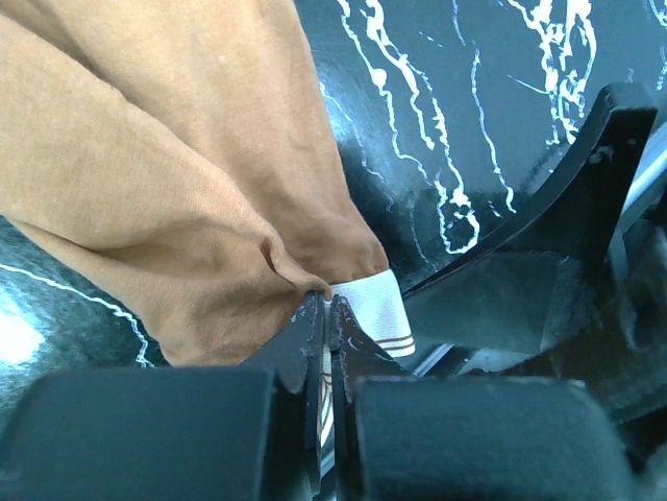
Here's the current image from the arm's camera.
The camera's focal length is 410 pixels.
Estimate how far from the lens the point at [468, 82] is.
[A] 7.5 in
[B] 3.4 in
[A] 7.5 in
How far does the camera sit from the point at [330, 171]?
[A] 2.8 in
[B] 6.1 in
[B] 6.1 in
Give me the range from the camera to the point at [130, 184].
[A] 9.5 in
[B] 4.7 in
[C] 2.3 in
[B] 4.7 in
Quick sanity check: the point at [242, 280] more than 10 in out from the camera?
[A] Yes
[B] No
[B] No
